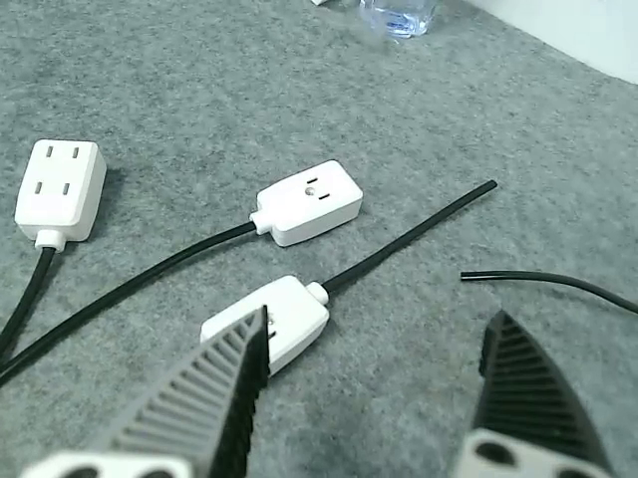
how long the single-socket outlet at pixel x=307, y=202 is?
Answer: Probably 55 mm.
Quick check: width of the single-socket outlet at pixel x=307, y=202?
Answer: Approximately 33 mm.
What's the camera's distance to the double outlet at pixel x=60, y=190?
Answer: The camera is 205 mm from the double outlet at pixel x=60, y=190.
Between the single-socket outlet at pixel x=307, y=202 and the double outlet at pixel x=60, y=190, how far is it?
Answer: 113 mm or so.
